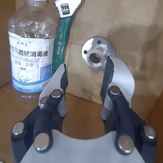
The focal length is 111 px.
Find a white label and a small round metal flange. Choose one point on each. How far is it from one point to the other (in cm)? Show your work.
White label: pixel (31, 45), depth ≈ 14.8 cm
Small round metal flange: pixel (96, 55), depth ≈ 18.6 cm
Difference in the image plane ≈ 9.1 cm
Depth difference = 18.6 − 14.8 = 3.8 cm
Distance = √(difference in the image plane² + depth difference²) = √(9.1² + 3.8²) = 9.9 cm
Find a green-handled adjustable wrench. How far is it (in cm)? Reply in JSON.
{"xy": [65, 25], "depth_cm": 17.8}
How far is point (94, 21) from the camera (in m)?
0.172
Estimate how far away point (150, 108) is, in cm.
20.0
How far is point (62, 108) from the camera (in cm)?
8.5
